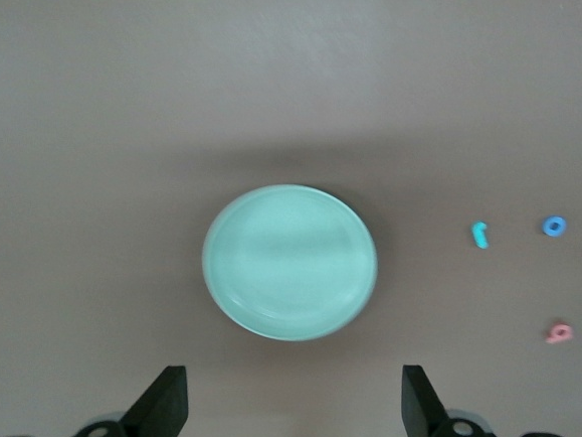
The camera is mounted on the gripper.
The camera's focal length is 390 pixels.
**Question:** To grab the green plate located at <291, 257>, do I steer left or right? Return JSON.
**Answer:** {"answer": "left"}

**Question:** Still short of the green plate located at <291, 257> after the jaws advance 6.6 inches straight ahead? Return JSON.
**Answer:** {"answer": true}

